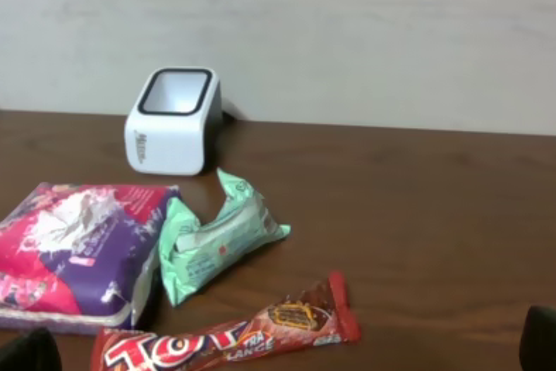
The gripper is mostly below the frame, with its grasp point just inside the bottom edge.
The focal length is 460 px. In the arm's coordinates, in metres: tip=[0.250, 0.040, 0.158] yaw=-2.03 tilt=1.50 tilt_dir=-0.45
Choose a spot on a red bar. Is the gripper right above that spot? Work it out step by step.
Red bar: at (219, 342)
Going straight down, the gripper lands: below the image
Error right in the image ~ -0.040 m
Error up in the image ~ 0.134 m
Image right, in the arm's axes = (cos(yaw), sin(yaw)) = (cos(-2.03), sin(-2.03)) = (-0.443, -0.896)
Image up, in the arm's axes = (-sin(yaw), cos(yaw)) = (0.896, -0.443)
Move = error right * image right + error up * image up = -0.040 * (-0.443, -0.896) + 0.134 * (0.896, -0.443) = (0.138, -0.024) m
Goal = tip + move = (0.250, 0.040) + (0.138, -0.024) = (0.388, 0.016) m
Length of the move = sqrt(0.138**2 + (-0.024)**2) = 0.140 m
Lined up (within 0.02 m)? 0.140 >= 0.02, so no
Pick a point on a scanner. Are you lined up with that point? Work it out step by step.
Scanner: at (172, 119)
Going straight down, the gripper lands: below the image
Error right in the image ~ -0.115 m
Error up in the image ~ 0.385 m
Image right, in the arm's axes = (cos(yaw), sin(yaw)) = (cos(-2.03), sin(-2.03)) = (-0.443, -0.896)
Image up, in the arm's axes = (-sin(yaw), cos(yaw)) = (0.896, -0.443)
Move = error right * image right + error up * image up = -0.115 * (-0.443, -0.896) + 0.385 * (0.896, -0.443) = (0.396, -0.068) m
Goal = tip + move = (0.250, 0.040) + (0.396, -0.068) = (0.646, -0.028) m
Length of the move = sqrt(0.396**2 + (-0.068)**2) = 0.402 m
Lined up (within 0.02 m)? 0.402 >= 0.02, so no
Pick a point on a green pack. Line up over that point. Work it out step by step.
Green pack: at (213, 239)
Going straight down, the gripper lands: below the image
Error right in the image ~ -0.050 m
Error up in the image ~ 0.206 m
Image right, in the arm's axes = (cos(yaw), sin(yaw)) = (cos(-2.03), sin(-2.03)) = (-0.443, -0.896)
Image up, in the arm's axes = (-sin(yaw), cos(yaw)) = (0.896, -0.443)
Move = error right * image right + error up * image up = -0.050 * (-0.443, -0.896) + 0.206 * (0.896, -0.443) = (0.207, -0.046) m
Goal = tip + move = (0.250, 0.040) + (0.207, -0.046) = (0.457, -0.006) m
Length of the move = sqrt(0.207**2 + (-0.046)**2) = 0.212 m
Lined up before moving (within 0.02 m)? 0.212 >= 0.02, so no
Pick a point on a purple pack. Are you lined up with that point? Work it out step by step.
Purple pack: at (58, 257)
Going straight down, the gripper lands: below the image
Error right in the image ~ -0.145 m
Error up in the image ~ 0.169 m
Image right, in the arm's axes = (cos(yaw), sin(yaw)) = (cos(-2.03), sin(-2.03)) = (-0.443, -0.896)
Image up, in the arm's axes = (-sin(yaw), cos(yaw)) = (0.896, -0.443)
Move = error right * image right + error up * image up = -0.145 * (-0.443, -0.896) + 0.169 * (0.896, -0.443) = (0.216, 0.055) m
Goal = tip + move = (0.250, 0.040) + (0.216, 0.055) = (0.466, 0.095) m
Length of the move = sqrt(0.216**2 + 0.055**2) = 0.223 m
Lined up (within 0.02 m)? 0.223 >= 0.02, so no
